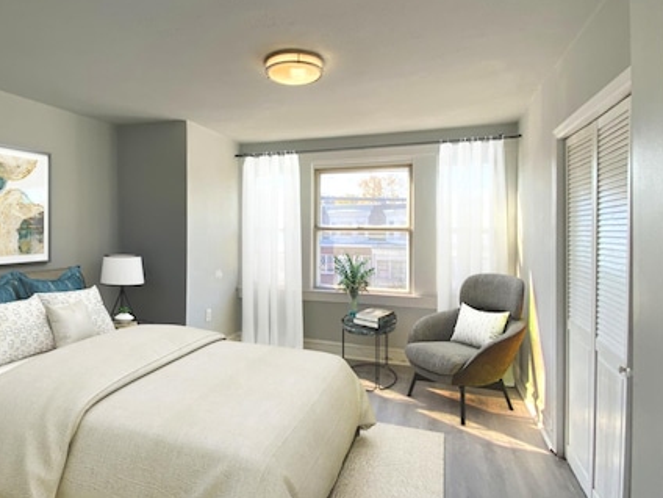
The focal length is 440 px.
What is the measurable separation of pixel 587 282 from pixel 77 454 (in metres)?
2.59

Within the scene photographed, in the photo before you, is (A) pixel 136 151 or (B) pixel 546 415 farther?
(A) pixel 136 151

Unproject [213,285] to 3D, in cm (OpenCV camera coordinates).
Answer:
(-126, 38, 451)

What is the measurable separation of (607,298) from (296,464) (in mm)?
1608

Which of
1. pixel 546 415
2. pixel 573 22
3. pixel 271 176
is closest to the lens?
pixel 573 22

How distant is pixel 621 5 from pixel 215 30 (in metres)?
1.77

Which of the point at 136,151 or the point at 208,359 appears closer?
the point at 208,359

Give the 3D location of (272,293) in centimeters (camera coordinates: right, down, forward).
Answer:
(-68, 48, 480)

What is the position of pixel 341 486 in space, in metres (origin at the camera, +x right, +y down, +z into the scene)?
(0.04, 1.33, 2.54)

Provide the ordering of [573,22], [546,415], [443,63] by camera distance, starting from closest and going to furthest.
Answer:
1. [573,22]
2. [443,63]
3. [546,415]

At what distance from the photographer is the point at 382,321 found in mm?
4118

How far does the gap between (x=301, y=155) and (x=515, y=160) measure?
2.17 metres

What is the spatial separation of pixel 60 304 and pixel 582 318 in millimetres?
3218

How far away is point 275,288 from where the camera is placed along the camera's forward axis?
480 centimetres

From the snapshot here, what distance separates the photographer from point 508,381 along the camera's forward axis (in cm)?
418

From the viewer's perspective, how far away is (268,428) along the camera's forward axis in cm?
183

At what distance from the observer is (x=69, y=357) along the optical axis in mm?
2256

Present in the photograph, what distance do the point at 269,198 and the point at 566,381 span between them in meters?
3.21

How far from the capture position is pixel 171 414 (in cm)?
185

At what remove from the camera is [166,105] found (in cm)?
340

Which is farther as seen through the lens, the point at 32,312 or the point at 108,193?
the point at 108,193

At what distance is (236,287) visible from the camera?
16.6ft

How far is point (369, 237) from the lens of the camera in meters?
4.82
